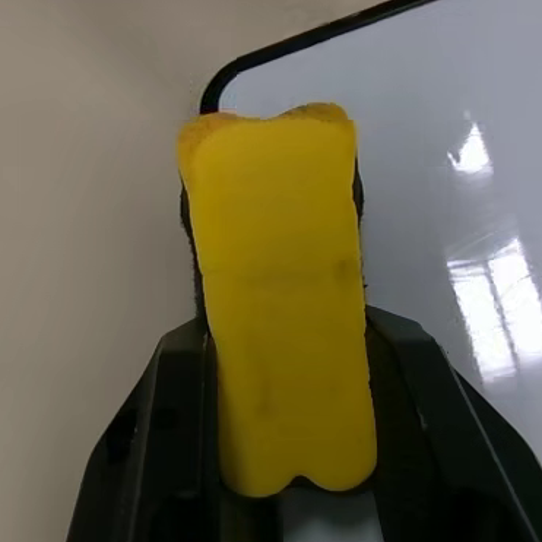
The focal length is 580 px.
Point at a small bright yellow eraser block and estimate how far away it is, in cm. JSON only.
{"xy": [268, 181], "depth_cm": 9.0}
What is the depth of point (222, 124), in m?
0.09
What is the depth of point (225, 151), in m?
0.09
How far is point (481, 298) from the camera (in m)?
0.10
